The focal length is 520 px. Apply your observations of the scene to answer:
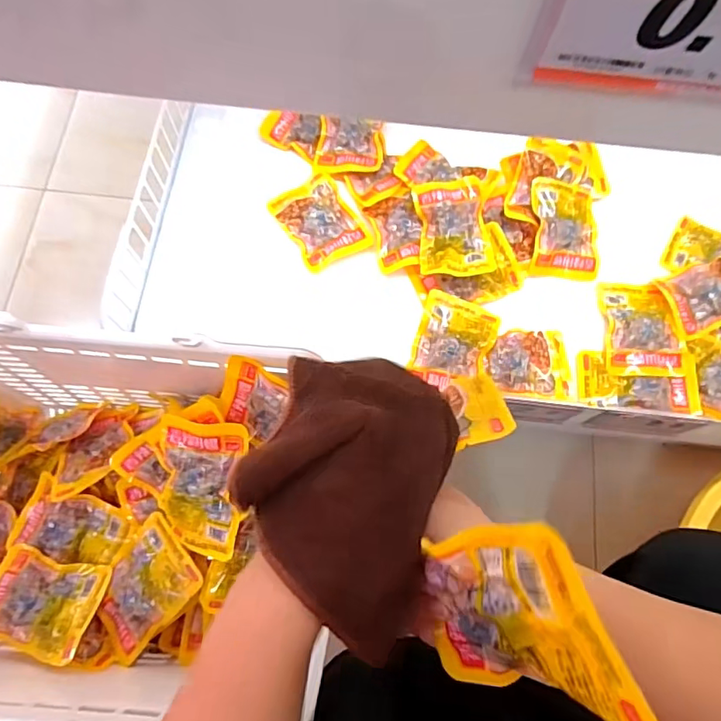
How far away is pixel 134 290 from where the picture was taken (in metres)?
0.56

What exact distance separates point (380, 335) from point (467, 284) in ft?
0.37

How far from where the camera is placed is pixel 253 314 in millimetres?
580

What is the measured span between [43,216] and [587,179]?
0.71m

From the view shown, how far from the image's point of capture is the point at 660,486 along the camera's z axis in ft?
2.06

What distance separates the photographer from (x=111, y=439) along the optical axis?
0.54 m

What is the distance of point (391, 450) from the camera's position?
22.0 centimetres

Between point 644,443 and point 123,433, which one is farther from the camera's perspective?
point 644,443

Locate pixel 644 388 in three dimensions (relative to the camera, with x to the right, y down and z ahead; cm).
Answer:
(29.9, 2.9, 54.3)

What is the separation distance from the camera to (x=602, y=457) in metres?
0.64

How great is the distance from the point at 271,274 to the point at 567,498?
17.58 inches

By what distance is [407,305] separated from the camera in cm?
57.7

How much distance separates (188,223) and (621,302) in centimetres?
50.2

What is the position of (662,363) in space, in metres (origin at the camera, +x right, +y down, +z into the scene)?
(0.319, 0.003, 0.546)

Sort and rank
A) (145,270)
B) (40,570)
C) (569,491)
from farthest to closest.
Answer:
1. (569,491)
2. (145,270)
3. (40,570)

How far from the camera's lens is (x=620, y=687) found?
0.17 m

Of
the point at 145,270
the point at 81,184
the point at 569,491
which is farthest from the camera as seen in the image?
the point at 81,184

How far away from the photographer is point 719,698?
0.22m

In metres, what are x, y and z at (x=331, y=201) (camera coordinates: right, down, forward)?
(-0.034, -0.185, 0.601)

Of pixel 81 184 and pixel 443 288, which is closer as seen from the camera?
pixel 443 288

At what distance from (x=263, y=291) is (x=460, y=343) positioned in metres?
0.23

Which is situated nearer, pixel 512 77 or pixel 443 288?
pixel 512 77

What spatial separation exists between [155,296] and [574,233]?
18.80 inches
